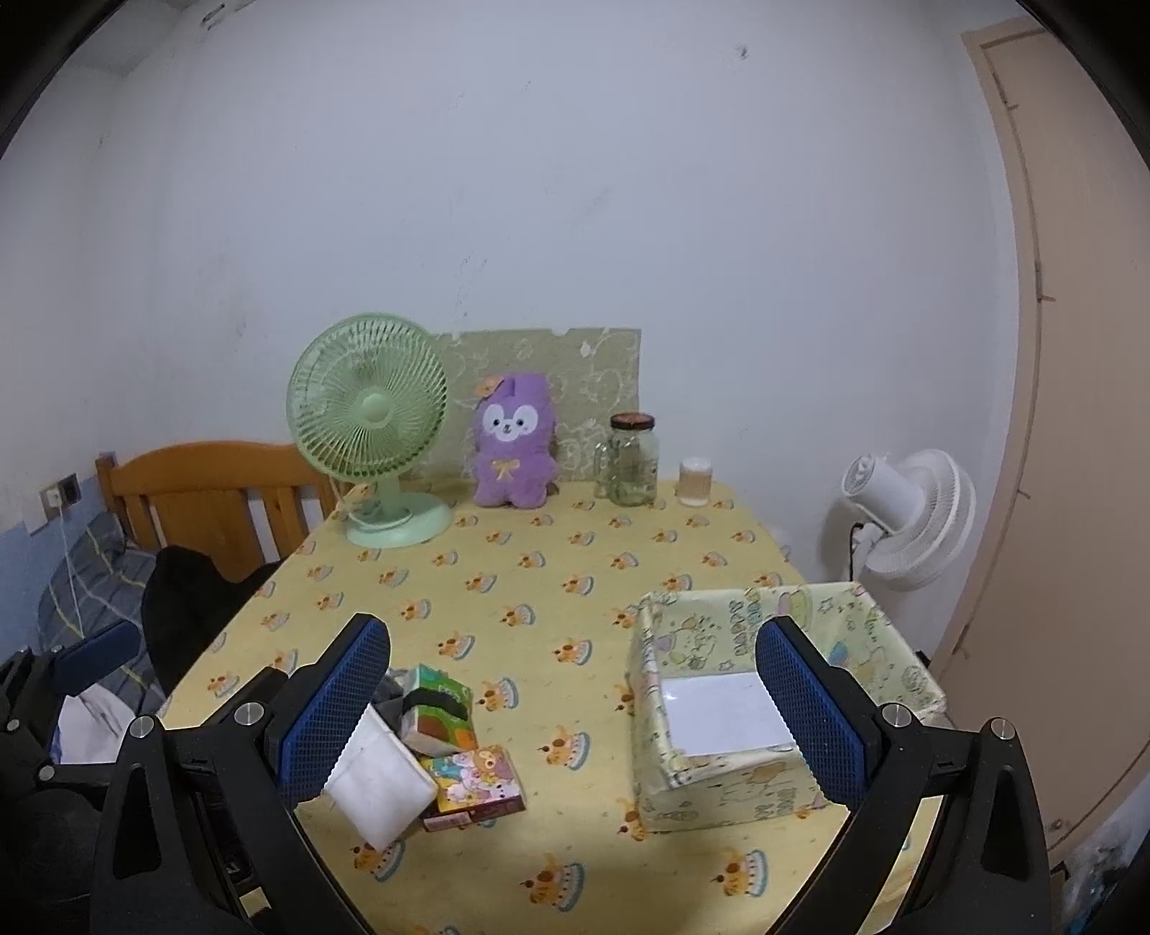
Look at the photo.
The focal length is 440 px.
> Gust hitting the green desk fan on its centre-facing side: would it move right or left in the photo?
Left
> If two balls were rolled at equal speed straight from the camera, one to the green desk fan and one to the purple plush toy, which object would be hit later, the purple plush toy or the green desk fan?
The purple plush toy
> For the green desk fan to be deleted by the crop, which half of the frame should be trimmed off, right or left?
Left
